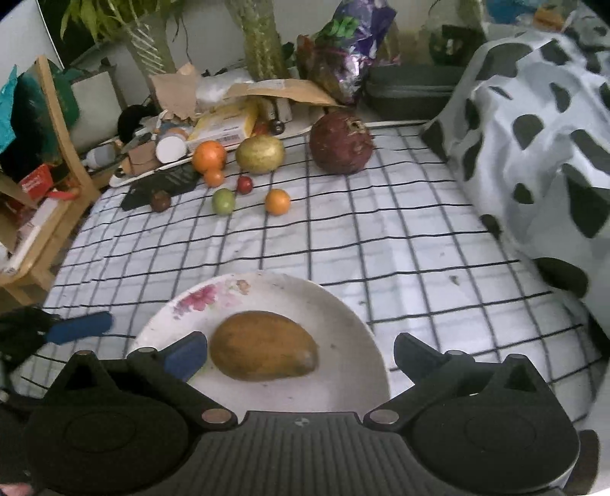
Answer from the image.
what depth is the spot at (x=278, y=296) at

21.7 centimeters

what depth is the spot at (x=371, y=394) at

15.7 centimeters

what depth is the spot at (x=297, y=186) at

33.1 centimeters

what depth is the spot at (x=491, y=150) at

23.4 centimeters

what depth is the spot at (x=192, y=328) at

22.3 centimeters

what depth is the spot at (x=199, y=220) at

33.1 centimeters

